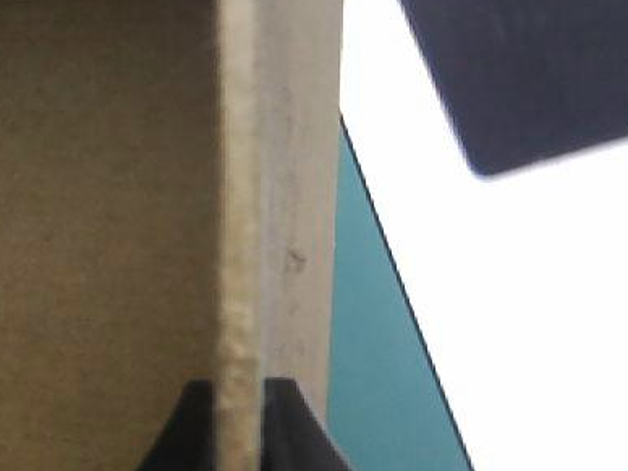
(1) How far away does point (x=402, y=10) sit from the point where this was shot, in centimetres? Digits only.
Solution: 42.0
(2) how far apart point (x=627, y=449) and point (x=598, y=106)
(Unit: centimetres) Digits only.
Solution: 16.5
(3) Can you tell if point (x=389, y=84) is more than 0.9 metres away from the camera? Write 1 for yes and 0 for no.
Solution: 0
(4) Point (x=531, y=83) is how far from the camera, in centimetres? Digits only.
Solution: 41.7
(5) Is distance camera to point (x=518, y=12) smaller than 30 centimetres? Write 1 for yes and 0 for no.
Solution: 0
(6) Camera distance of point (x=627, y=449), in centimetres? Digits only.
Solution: 37.5
